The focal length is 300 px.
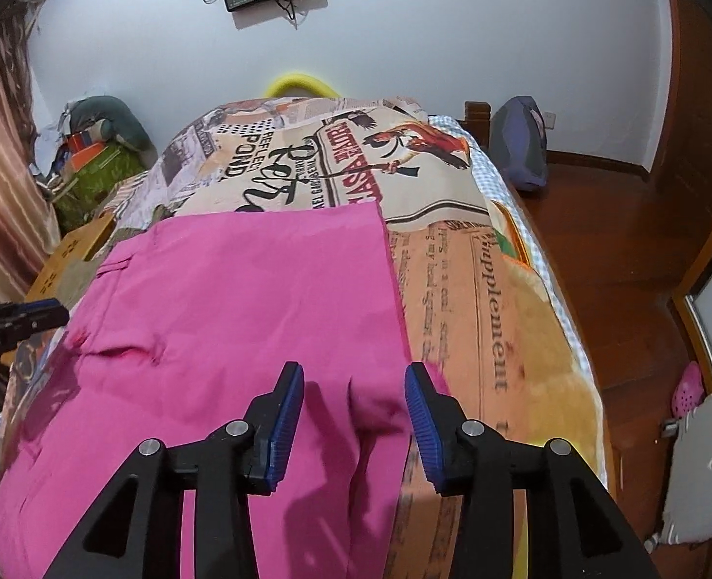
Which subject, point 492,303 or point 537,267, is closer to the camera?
point 492,303

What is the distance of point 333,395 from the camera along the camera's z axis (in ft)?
0.536

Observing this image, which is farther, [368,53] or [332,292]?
[368,53]

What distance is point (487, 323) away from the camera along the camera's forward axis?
20.5cm

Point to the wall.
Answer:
(174,65)

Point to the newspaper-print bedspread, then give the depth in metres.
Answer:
(482, 292), 0.222 metres

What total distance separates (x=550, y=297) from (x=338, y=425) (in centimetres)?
30.8

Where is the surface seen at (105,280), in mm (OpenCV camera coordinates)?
(-262, -11, 235)

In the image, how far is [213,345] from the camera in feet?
0.610

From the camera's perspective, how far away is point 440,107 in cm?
122.4

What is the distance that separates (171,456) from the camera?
0.062m

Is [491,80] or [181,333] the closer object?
[181,333]

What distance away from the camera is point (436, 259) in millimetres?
242

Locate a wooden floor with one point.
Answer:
(619, 248)

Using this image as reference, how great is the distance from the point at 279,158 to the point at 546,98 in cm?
147.2

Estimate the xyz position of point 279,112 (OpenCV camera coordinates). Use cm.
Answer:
(-16.3, -38.4, 55.8)

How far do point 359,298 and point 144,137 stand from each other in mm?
1789

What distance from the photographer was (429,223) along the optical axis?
0.881 ft

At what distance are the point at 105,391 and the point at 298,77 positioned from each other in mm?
1431

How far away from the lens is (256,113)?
570 mm
